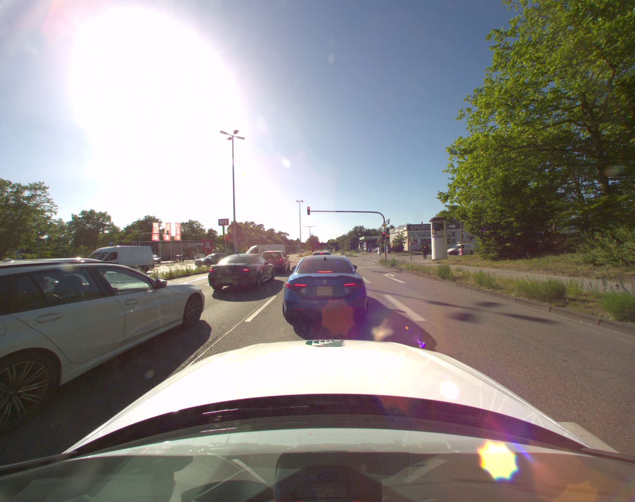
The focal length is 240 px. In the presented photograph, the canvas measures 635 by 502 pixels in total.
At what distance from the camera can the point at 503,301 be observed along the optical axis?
679 cm

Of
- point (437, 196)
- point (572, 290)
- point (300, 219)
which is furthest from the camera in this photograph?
point (300, 219)

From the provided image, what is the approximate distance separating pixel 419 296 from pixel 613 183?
11.6 meters

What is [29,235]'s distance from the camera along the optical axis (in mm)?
20686

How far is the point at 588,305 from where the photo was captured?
5321 millimetres

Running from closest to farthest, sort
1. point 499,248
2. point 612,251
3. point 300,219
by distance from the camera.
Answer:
point 612,251 < point 499,248 < point 300,219

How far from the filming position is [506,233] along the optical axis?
45.5ft

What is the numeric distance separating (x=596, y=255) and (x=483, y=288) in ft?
17.6

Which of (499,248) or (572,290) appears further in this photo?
(499,248)

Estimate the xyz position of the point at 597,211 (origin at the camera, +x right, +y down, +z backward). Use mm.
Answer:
(11193, -1522, -9642)

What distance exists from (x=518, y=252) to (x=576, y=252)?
11.2ft

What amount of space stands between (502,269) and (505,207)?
330 cm

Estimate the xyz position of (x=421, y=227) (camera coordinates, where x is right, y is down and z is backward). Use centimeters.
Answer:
(2282, -510, -5458)

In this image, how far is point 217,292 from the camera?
9007 millimetres

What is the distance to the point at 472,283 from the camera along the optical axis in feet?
29.6

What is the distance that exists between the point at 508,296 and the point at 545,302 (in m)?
1.09

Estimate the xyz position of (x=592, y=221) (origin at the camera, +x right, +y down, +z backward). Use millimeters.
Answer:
(11637, -1199, -10208)

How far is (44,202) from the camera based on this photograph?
21491mm

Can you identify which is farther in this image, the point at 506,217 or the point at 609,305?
the point at 506,217

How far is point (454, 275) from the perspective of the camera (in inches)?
439

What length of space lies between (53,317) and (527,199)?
19.1m

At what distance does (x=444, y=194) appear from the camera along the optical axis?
79.8 ft

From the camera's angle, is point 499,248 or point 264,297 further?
point 499,248
